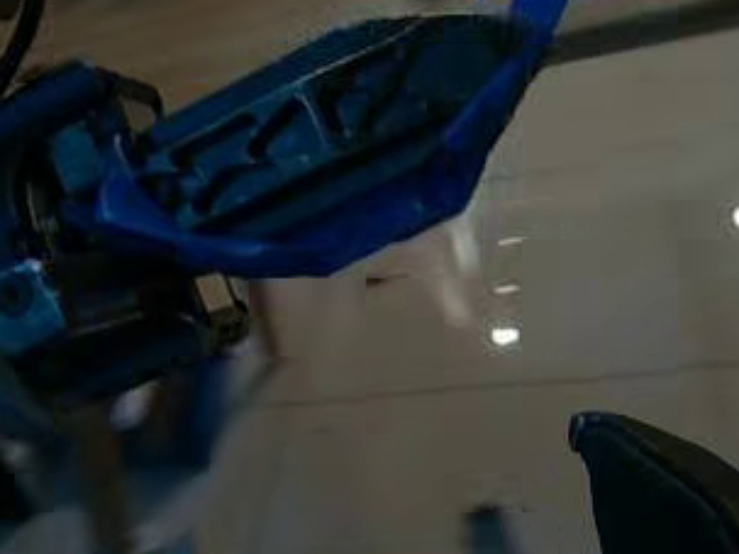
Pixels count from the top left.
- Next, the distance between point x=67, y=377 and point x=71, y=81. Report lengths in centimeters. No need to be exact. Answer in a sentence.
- That's roughly 5 cm.
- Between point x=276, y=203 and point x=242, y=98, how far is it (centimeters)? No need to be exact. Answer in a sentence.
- The distance is about 2 cm.
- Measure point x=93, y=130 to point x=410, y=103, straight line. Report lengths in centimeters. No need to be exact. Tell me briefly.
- About 6 cm, straight-line.
